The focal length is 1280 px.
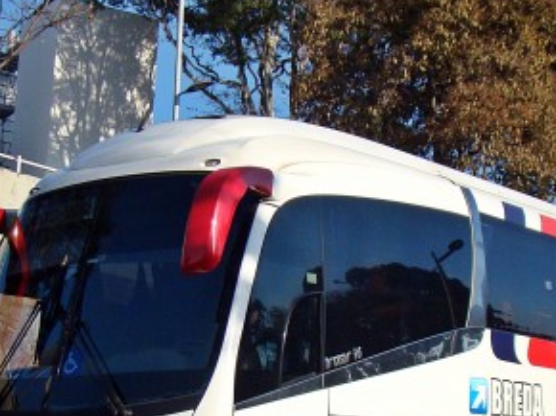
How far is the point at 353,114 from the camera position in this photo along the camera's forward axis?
2798 cm

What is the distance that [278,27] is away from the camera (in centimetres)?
3360

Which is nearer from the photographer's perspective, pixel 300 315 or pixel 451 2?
pixel 300 315

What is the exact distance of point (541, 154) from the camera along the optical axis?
26.8 meters

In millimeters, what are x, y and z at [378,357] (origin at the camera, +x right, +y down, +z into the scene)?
(779, 1158, 9828)

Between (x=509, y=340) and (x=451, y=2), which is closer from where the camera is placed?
(x=509, y=340)

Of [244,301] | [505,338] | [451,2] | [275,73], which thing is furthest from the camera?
[275,73]

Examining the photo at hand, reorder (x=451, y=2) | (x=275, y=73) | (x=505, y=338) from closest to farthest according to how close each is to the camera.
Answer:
1. (x=505, y=338)
2. (x=451, y=2)
3. (x=275, y=73)

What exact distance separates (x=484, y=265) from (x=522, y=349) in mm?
917

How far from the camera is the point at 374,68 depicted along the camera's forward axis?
28.1 metres

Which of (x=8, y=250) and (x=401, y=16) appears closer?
(x=8, y=250)

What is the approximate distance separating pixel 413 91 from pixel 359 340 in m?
19.0

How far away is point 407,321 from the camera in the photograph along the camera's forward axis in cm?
1024

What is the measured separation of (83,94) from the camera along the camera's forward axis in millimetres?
36312

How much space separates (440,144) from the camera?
27.2 m

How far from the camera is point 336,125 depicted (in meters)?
28.2

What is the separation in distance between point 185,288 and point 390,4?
19.9 m

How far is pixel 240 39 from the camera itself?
33919 millimetres

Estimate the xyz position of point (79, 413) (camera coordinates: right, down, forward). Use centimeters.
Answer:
(-133, 137, 855)

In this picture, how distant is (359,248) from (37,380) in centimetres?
265

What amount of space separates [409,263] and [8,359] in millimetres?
3298

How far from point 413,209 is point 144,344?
302 cm

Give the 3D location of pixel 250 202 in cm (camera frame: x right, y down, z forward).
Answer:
(-19, -4, 897)
